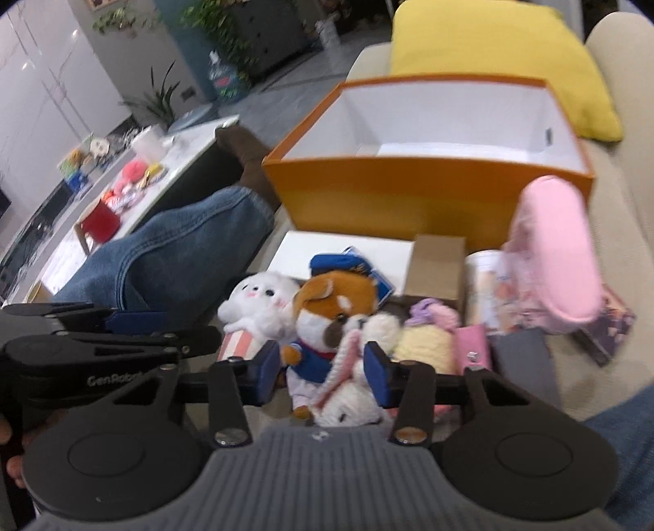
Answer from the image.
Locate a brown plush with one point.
x=331, y=323

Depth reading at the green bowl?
I can't tell, because I don't see any green bowl.

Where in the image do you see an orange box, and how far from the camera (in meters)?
x=429, y=192, 0.228 m

